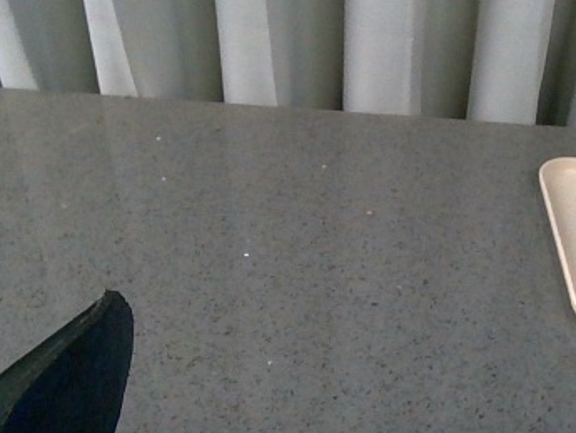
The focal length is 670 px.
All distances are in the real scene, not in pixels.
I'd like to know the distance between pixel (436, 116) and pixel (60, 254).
Roughly 0.399 meters in a straight line.
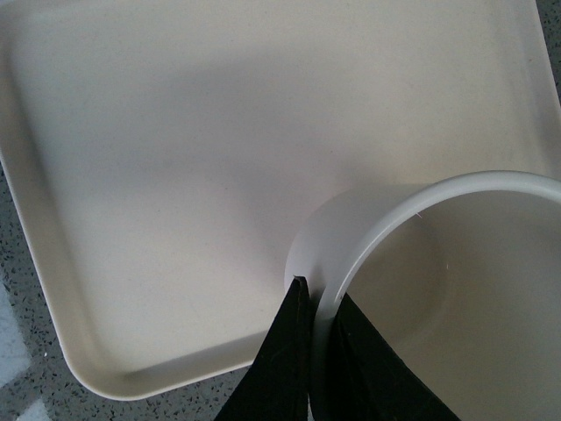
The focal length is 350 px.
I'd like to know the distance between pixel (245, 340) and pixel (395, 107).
Roughly 0.156 meters in a straight line.
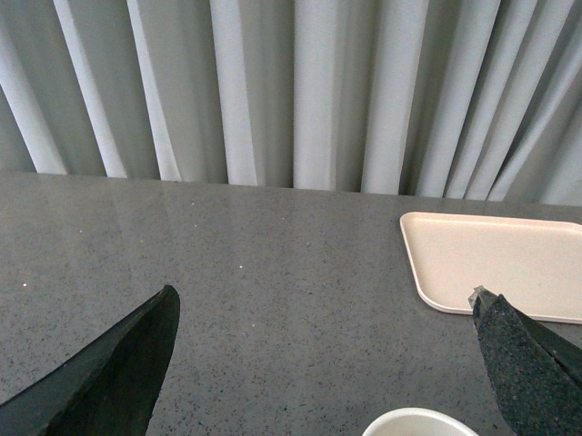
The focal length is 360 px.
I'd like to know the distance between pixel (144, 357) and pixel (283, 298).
Roughly 0.361 meters in a straight line.
